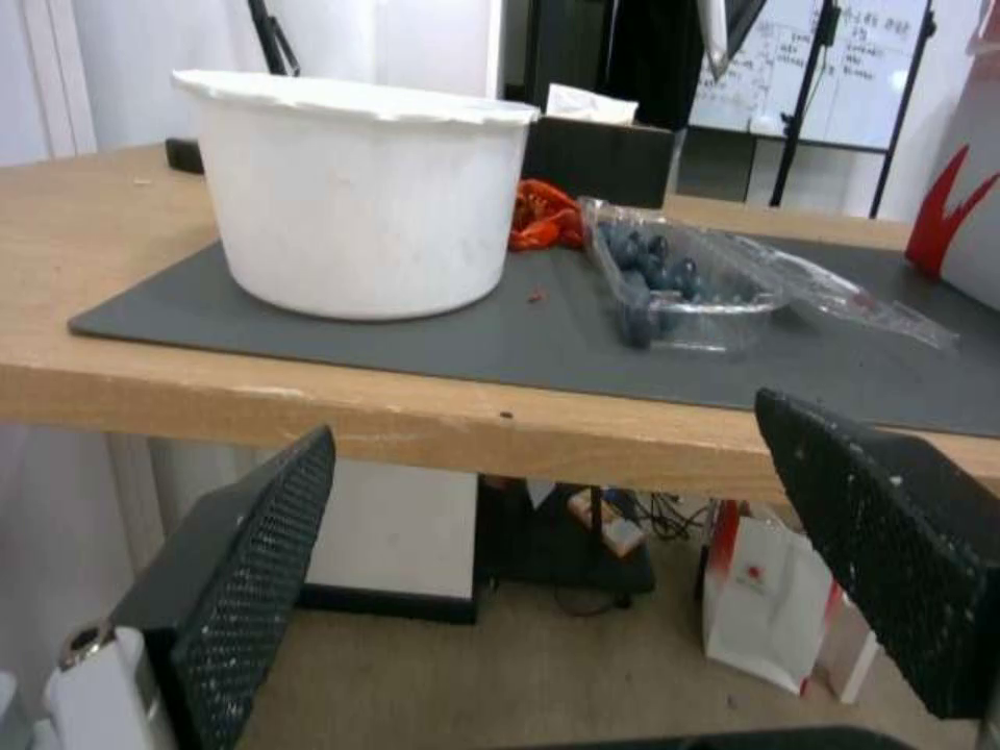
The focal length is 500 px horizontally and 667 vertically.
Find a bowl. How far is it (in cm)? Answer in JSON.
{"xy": [354, 193], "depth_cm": 25.5}
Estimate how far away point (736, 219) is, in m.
0.71
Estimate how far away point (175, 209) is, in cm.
46.5
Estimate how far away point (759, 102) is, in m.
2.20
